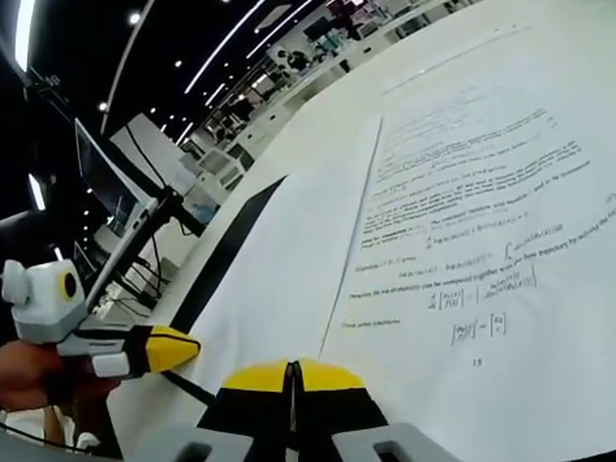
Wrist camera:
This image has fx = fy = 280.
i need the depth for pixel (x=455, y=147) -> 15.6 cm.
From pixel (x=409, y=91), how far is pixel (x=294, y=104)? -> 257.0 cm.
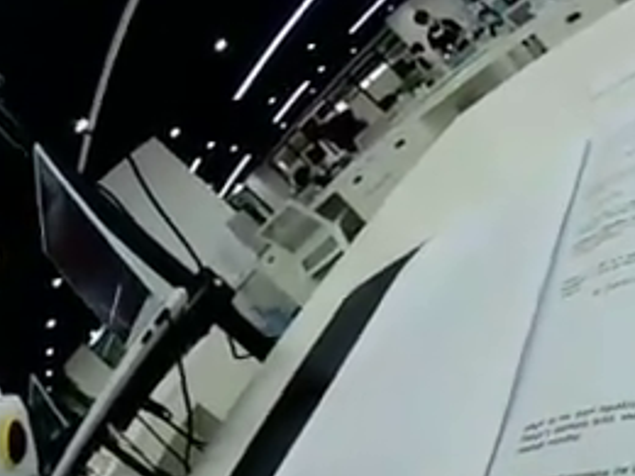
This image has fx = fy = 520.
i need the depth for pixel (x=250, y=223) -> 410.3 cm.
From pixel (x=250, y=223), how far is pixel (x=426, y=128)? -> 183.2 cm.
